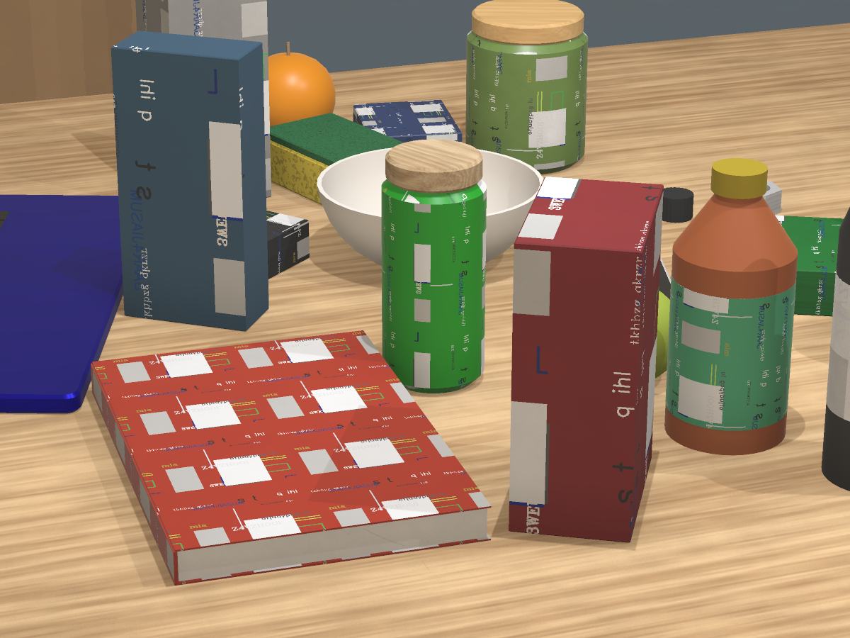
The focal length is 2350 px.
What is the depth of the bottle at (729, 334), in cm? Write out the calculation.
Actual size ~ 16.3 cm
Edge pixels: (722, 454), (741, 158)
Size in the image = sqrt((741 - 722)**2 + (454 - 158)**2) = 297 px
Distance = focal length * actual size / size in the image = 2350 * 16.3 / 297 = 129.0 cm
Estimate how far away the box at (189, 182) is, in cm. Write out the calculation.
Actual size ~ 17.9 cm
Edge pixels: (186, 36), (193, 324)
Size in the image = sqrt((193 - 186)**2 + (324 - 36)**2) = 288 px
Distance = focal length * actual size / size in the image = 2350 * 17.9 / 288 = 146.1 cm
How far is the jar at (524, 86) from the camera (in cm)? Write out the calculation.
Actual size ~ 8.8 cm
Edge pixels: (466, 86), (585, 87)
Size in the image = sqrt((585 - 466)**2 + (87 - 86)**2) = 119 px
Distance = focal length * actual size / size in the image = 2350 * 8.8 / 119 = 173.8 cm
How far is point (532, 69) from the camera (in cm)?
169.1
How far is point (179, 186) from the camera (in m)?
1.429
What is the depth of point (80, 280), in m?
1.499
